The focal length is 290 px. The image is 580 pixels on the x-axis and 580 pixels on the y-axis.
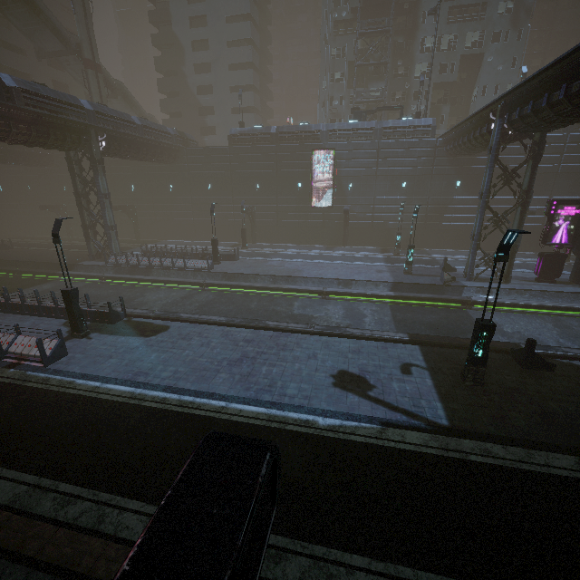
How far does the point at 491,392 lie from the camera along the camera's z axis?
10219 millimetres

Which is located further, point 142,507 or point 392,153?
point 392,153

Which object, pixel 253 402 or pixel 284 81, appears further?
pixel 284 81

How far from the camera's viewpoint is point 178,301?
21828 mm

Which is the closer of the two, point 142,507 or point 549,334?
point 142,507

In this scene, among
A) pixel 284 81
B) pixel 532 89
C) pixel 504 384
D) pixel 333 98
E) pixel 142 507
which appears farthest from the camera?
pixel 284 81

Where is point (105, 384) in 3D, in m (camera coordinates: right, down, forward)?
(-6.84, 3.51, 10.76)

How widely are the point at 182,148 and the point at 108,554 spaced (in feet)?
135

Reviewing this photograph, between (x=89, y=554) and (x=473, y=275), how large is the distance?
25.3 m

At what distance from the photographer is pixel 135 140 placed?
98.3ft

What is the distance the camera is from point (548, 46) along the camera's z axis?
54.2 metres

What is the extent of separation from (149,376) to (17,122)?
2189 centimetres

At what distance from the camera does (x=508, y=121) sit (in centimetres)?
1789

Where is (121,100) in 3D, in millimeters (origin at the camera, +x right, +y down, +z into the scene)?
(-26104, -29481, 45031)

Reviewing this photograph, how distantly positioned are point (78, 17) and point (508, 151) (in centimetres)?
5127

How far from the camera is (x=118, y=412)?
939cm

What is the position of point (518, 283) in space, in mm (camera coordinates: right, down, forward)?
(17396, -517, 22047)

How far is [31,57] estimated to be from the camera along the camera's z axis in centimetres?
4150

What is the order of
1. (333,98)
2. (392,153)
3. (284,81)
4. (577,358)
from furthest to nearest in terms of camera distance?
(284,81) → (333,98) → (392,153) → (577,358)

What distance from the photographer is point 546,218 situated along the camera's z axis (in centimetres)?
3141

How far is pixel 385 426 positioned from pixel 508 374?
6115 millimetres

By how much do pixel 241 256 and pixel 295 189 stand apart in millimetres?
11579

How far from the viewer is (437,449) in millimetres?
7992
